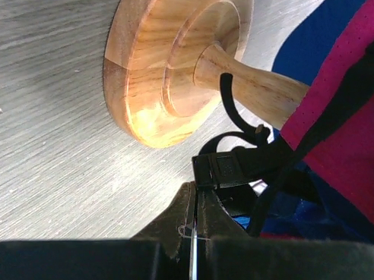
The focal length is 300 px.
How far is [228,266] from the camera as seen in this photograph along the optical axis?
3.2 centimetres

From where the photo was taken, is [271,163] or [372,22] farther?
[271,163]

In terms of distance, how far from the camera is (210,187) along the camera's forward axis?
0.14 meters

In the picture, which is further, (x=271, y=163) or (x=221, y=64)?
(x=221, y=64)

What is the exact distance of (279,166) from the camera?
0.15 m

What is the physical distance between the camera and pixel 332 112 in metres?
0.13

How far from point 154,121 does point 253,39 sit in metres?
0.19

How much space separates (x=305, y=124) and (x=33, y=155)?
0.487 ft

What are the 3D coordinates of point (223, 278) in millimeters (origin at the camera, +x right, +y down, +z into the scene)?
(4, 15, 31)

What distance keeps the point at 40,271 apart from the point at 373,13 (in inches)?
5.38

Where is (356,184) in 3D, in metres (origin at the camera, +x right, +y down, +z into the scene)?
(0.075, 0.020, 0.128)

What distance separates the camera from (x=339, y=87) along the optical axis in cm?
12.3

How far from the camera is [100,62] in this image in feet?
0.59

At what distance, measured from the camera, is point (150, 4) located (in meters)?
0.16

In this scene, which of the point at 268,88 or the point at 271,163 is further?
the point at 268,88

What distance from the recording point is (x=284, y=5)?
37.2 centimetres

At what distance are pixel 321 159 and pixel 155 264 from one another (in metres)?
0.12

